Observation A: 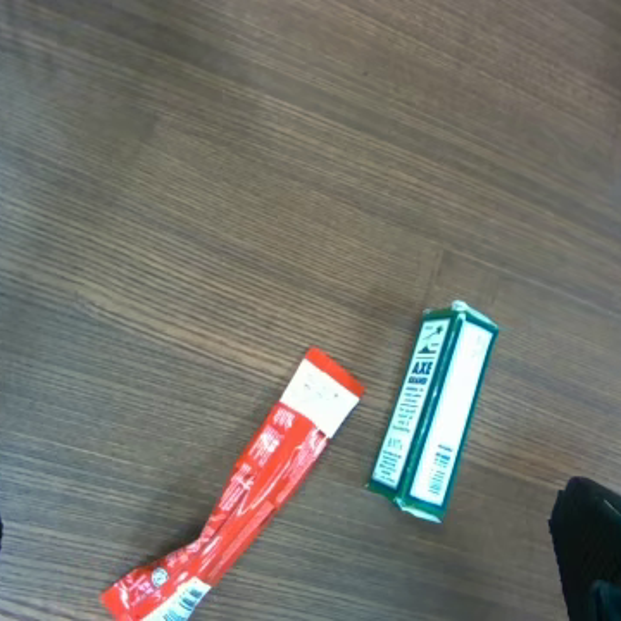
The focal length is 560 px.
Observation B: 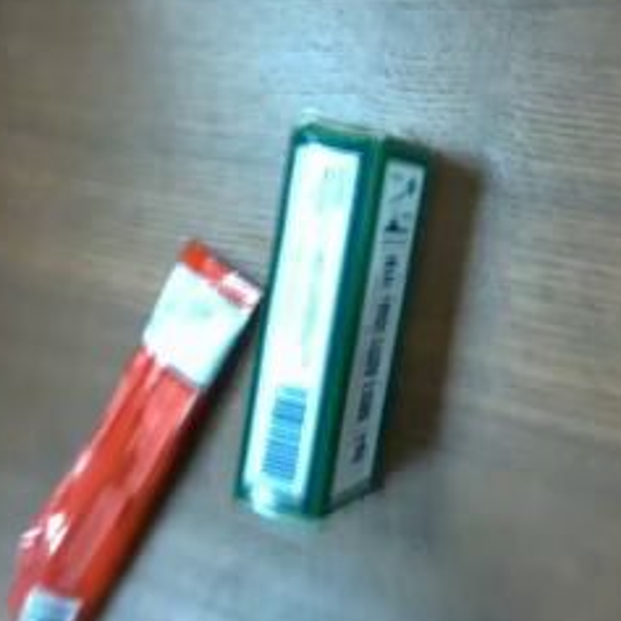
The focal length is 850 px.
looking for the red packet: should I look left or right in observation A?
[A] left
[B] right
A
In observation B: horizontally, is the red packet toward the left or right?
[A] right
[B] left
B
